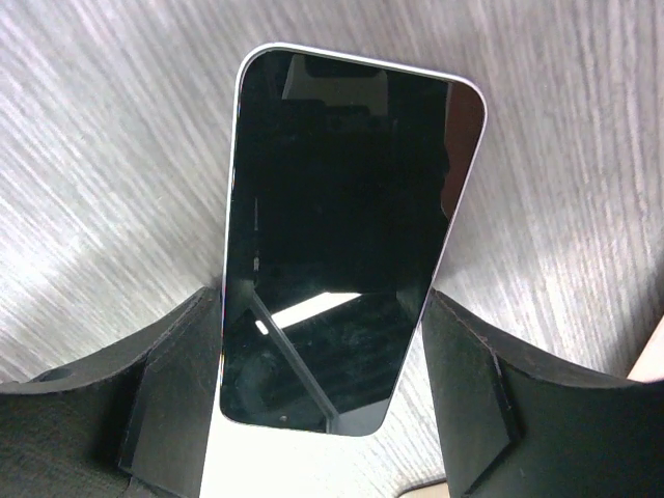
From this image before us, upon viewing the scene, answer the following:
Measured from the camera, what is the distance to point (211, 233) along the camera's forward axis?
14.0 centimetres

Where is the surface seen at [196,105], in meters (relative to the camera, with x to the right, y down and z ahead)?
(-0.040, -0.043, 0.119)

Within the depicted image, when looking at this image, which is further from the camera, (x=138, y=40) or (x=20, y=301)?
(x=20, y=301)

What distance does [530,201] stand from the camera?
5.42 inches

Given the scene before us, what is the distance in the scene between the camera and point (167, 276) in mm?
148

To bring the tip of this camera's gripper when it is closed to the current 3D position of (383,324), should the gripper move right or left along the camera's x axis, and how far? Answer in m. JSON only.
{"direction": "right", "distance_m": 0.022}

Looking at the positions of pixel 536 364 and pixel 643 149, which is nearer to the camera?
pixel 536 364

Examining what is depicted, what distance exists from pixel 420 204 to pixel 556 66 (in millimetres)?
55

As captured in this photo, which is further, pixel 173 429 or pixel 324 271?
pixel 324 271

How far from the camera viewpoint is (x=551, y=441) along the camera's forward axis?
6.2cm

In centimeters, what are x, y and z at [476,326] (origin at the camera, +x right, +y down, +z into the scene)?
(3.7, 1.9, 10.5)

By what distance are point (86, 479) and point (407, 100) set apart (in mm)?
113

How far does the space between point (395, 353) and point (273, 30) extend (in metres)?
0.119

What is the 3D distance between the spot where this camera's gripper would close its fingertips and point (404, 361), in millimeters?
43

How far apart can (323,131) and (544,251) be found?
92 mm

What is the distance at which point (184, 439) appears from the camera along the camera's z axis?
0.334 ft

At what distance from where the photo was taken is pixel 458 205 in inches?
5.31

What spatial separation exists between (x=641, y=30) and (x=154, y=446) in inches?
6.42

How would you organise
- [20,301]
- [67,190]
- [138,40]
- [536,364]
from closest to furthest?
1. [536,364]
2. [138,40]
3. [67,190]
4. [20,301]

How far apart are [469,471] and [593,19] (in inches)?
4.88

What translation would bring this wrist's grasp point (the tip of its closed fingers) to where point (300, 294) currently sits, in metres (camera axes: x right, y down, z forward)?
(-0.008, -0.003, -0.004)

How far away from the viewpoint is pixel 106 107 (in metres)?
0.118

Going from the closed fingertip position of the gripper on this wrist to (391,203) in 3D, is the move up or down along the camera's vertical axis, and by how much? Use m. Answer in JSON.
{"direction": "up", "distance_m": 0.033}

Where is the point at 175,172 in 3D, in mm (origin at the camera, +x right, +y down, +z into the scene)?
(-50, -25, 129)

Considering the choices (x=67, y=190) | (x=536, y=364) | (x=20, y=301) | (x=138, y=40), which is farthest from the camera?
(x=20, y=301)

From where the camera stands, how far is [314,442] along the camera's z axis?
0.199m

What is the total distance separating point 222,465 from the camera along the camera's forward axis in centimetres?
20.6
